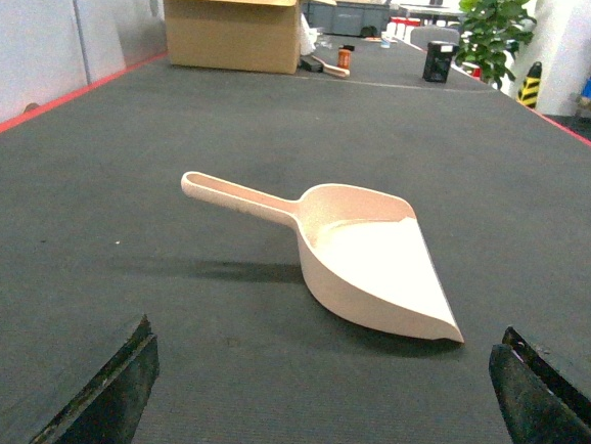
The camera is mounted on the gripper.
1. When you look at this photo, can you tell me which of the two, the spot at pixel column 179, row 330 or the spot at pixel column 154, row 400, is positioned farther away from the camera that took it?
The spot at pixel column 179, row 330, I'd say.
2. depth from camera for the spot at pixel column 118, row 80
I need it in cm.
Close to 124.1 centimetres.
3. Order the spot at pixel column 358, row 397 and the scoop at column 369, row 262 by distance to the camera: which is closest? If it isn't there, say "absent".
That would be the spot at pixel column 358, row 397.
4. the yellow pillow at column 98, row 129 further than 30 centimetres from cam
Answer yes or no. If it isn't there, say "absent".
absent
